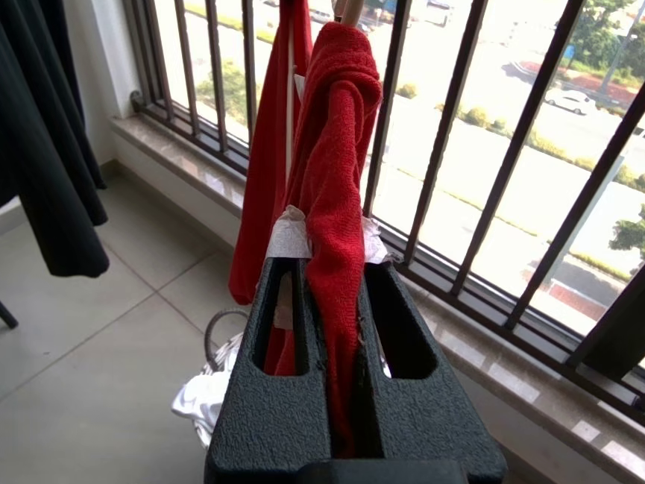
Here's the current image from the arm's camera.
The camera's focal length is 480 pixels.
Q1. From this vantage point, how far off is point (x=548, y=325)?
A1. 102.9 cm

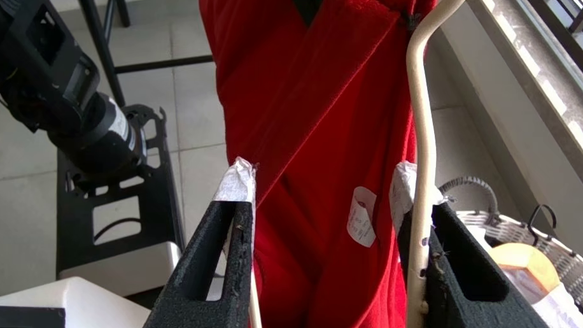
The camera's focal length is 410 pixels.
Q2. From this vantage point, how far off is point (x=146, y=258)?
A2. 46.9 cm

